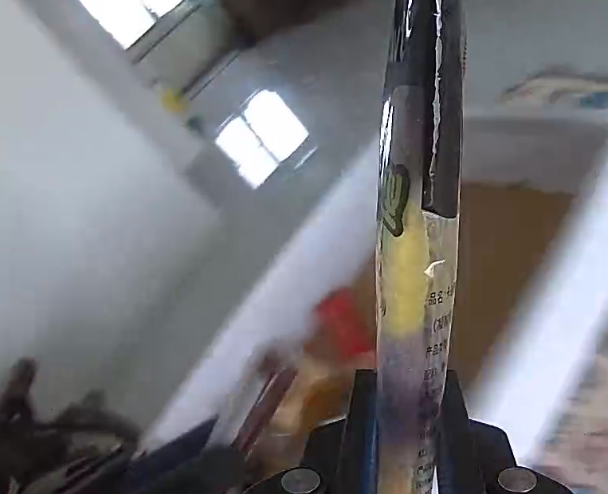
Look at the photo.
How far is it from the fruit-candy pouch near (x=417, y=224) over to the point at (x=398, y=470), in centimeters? Roughly 5.5 centimeters
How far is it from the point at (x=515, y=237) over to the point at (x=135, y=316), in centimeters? Roughly 168.2 centimeters
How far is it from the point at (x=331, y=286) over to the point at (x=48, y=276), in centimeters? Roughly 146.6 centimeters
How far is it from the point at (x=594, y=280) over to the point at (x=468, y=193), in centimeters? Roughly 22.0 centimeters
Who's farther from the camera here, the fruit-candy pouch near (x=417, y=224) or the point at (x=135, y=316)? The point at (x=135, y=316)
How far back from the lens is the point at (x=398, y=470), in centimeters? Roughly 9.9 centimeters
